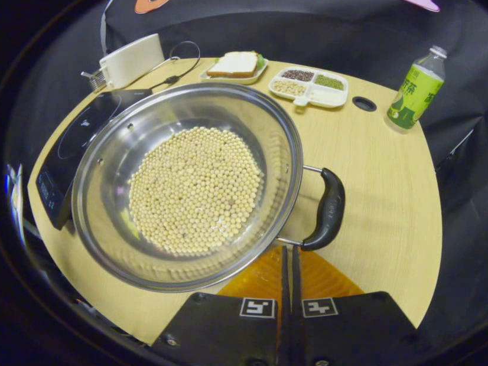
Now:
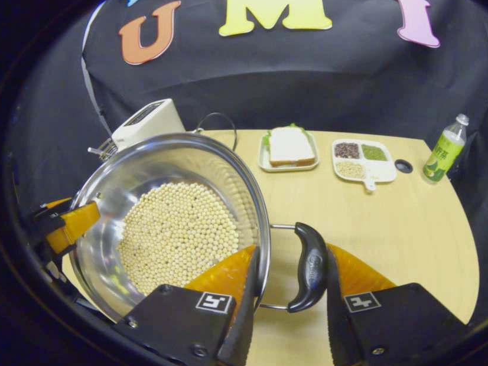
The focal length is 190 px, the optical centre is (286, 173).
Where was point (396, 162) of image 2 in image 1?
[356, 98]
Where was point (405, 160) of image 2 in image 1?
[369, 100]
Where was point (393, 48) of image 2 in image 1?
[381, 1]
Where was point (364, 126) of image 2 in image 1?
[345, 70]
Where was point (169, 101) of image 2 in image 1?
[155, 35]
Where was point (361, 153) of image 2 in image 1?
[312, 80]
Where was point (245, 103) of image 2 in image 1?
[223, 39]
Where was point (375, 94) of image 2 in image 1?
[358, 39]
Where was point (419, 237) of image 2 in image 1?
[347, 180]
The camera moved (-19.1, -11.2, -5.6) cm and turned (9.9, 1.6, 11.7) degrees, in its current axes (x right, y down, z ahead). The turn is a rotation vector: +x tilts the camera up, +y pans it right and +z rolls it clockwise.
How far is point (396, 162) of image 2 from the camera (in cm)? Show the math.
Same point in image 1: (356, 98)
Lens distortion: too large to triangulate
Depth by eye ≈ 45.6 cm
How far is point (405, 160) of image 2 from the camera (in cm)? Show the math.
Same point in image 1: (369, 100)
Lens distortion: too large to triangulate
Depth by eye ≈ 46.1 cm
